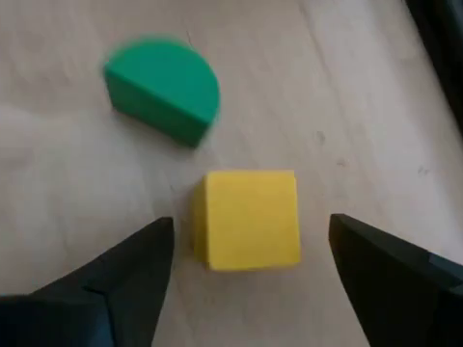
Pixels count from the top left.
If the robot collected items in top-down order as shown in the photo, which of the green half-round block at column 165, row 89 or the yellow cube at column 250, row 217 would be collected earlier?
[A] the yellow cube
[B] the green half-round block
B
For someone standing across from the camera and looking straight back at it, is the green half-round block at column 165, row 89 to the right or left of the yellow cube at column 250, row 217?
[A] left
[B] right
B
If a flashlight at the green half-round block at column 165, row 89 were aimed straight at the yellow cube at column 250, row 217, which way across the photo would its beam point, right or left?
[A] right
[B] left
A
